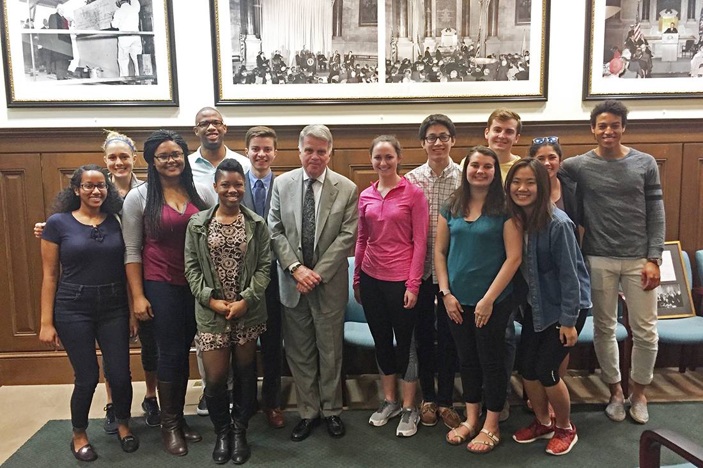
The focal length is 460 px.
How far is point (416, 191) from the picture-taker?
238cm

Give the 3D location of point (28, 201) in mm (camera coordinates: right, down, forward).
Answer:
(-2220, -224, 3188)

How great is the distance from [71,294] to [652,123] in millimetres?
3763

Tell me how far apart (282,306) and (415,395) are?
93 cm

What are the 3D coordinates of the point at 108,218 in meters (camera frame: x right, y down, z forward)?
(-1.22, -0.08, 2.33)

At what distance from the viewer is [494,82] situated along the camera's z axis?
3260 millimetres

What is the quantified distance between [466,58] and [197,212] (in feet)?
7.04

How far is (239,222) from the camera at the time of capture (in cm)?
223

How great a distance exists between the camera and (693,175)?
3279 mm

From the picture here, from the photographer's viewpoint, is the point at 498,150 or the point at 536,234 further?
the point at 498,150

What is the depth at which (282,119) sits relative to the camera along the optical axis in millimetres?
3262

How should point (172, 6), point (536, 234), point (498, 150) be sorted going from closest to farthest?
1. point (536, 234)
2. point (498, 150)
3. point (172, 6)

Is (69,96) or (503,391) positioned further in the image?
(69,96)

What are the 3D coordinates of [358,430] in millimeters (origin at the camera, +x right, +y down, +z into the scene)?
(41, 1090, 2576)

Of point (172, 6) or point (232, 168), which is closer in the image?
point (232, 168)

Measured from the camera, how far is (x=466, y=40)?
10.5 feet

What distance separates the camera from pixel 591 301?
2.50 m

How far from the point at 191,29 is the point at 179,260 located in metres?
1.80

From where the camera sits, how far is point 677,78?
10.7 ft

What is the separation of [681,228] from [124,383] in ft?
12.2

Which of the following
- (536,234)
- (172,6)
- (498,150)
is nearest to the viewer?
(536,234)

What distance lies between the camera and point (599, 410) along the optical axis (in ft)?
8.93

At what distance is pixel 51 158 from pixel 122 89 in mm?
670
